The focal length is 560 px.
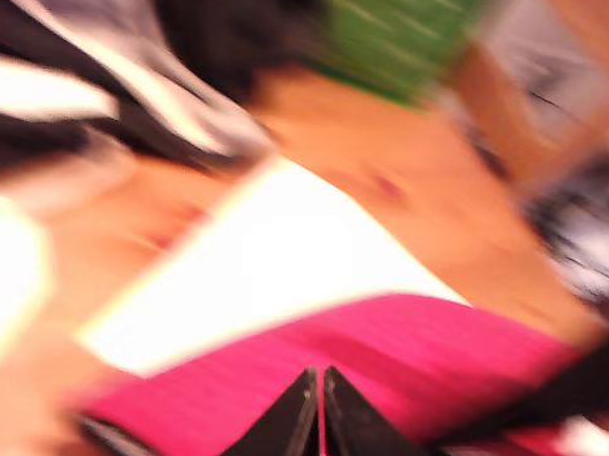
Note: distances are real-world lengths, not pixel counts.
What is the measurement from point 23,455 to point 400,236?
28.9 cm

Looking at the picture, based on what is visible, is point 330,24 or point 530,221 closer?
point 330,24

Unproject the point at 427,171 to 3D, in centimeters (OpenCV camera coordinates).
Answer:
(10.8, -4.9, 50.2)

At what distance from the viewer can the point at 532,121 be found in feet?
2.07

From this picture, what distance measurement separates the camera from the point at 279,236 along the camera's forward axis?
35.9 centimetres

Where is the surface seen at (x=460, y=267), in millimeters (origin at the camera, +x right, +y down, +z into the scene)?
(121, 31, 437)

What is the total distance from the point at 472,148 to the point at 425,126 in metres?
0.06

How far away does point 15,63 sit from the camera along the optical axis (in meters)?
0.32

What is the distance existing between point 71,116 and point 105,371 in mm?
154

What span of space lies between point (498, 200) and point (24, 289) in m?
0.42

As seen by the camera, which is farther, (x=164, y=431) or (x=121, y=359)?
(x=121, y=359)

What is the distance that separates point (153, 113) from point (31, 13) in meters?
0.08

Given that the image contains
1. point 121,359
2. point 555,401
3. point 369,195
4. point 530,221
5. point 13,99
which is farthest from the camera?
point 530,221

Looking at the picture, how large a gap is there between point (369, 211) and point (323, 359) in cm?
18.6

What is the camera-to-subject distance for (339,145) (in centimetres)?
46.1

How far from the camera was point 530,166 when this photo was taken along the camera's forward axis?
627mm

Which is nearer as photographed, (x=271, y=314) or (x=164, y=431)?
(x=164, y=431)

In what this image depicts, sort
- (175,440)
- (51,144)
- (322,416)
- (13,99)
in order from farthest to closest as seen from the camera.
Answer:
(13,99), (51,144), (175,440), (322,416)

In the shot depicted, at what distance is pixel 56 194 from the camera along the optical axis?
29.3cm

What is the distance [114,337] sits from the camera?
26.3 cm

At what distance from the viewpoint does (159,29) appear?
36.7cm

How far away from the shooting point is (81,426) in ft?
0.76

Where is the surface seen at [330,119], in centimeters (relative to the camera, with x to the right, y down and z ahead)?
(2.2, -9.1, 47.9)
